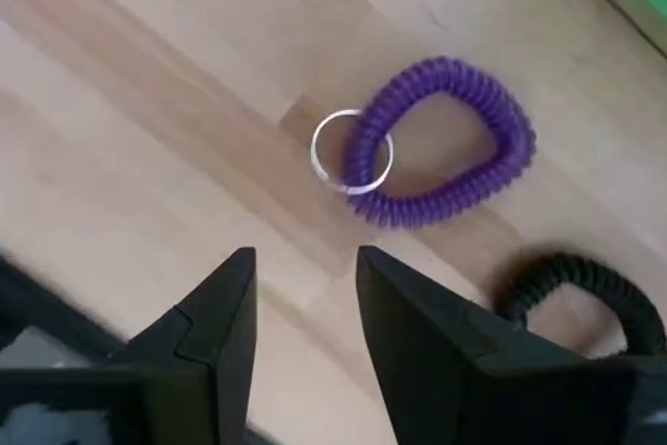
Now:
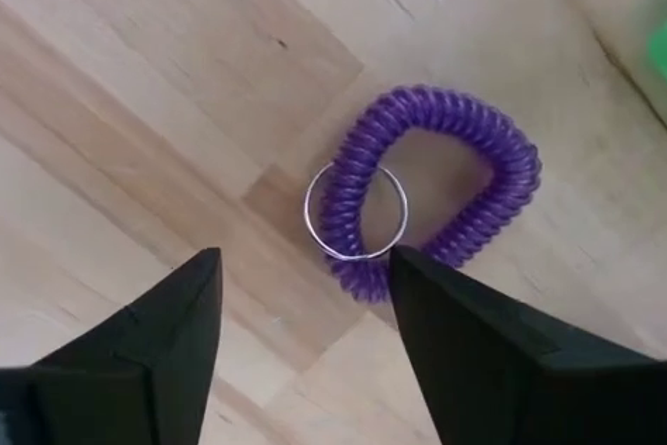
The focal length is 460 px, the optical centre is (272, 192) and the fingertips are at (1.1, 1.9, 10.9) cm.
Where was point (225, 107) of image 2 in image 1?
[264, 51]
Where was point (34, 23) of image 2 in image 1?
out of view
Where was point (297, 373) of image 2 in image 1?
[332, 280]
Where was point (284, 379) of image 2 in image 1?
[321, 283]
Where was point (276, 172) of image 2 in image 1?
[307, 101]
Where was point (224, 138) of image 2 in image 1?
[264, 76]
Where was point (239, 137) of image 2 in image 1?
[276, 74]
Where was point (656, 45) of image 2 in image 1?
out of view
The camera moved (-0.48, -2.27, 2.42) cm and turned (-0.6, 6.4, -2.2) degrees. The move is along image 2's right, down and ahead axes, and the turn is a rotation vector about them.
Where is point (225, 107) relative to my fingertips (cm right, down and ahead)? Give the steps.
Same point in image 1: (264, 51)
Lens distortion: small
Without the rotation = (264, 51) rotated by (0.6, -6.4, 2.2) degrees = (218, 43)
Parallax in y = 43 − 107 = -64 px
Pixels from centre = 43 − 192 = -149 px
Depth = (focal length × move down − pixels from centre × move ahead) ÷ parallax = (460 × (-2.27) − (-149) × 2.42) ÷ (-64) = (-1044.2 − (-360.58)) ÷ (-64) = -683.62 ÷ (-64) = 10.7 cm
Right of the camera = (x − centre x) × depth ÷ focal length = (225 − 272) × 10.7 ÷ 460 = -1.1 cm
Down from the camera = (y − centre y) × depth ÷ focal length = (107 − 192) × 10.7 ÷ 460 = -2.0 cm
From the fingertips = (right, down, depth) − fingertips = (-1.1, -2.0, 10.7) − (1.1, 1.9, 10.9) = (-2.2, -3.9, -0.2) cm
Between the fingers? no
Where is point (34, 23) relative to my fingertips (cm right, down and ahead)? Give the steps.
Same point in image 1: out of view, so can't triangulate
Depth by eye ≈ 10.0 cm
Right of the camera = (x − centre x) × depth ÷ focal length = (34 − 272) × 10.0 ÷ 460 = -5.2 cm
Down from the camera = (y − centre y) × depth ÷ focal length = (23 − 192) × 10.0 ÷ 460 = -3.7 cm
From the fingertips = (right, down, depth) − fingertips = (-5.2, -3.7, 10.0) − (1.1, 1.9, 10.9) = (-6.3, -5.6, -0.9) cm
Between the fingers? no
